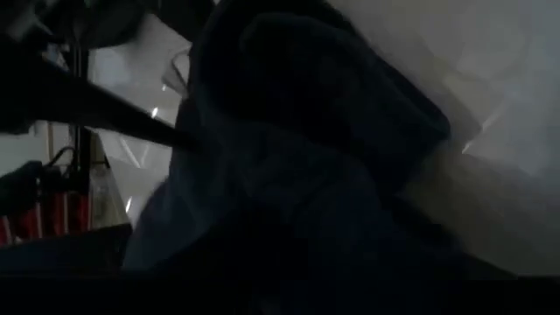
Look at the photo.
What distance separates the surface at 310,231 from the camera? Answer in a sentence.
The surface at 310,231 has a depth from the camera of 10.4 cm.
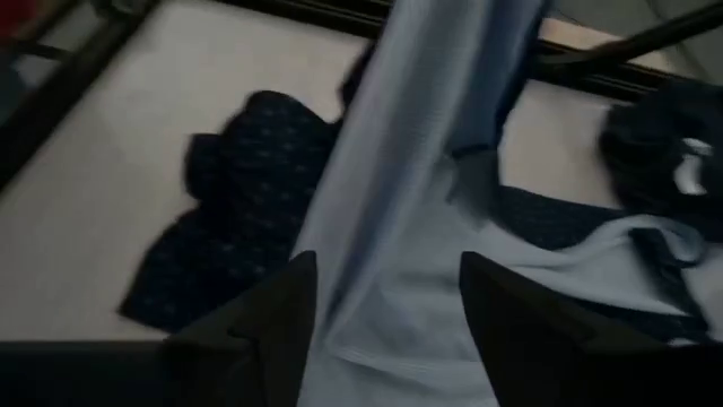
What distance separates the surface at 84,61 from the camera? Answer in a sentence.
The surface at 84,61 has a depth from the camera of 33.3 cm.
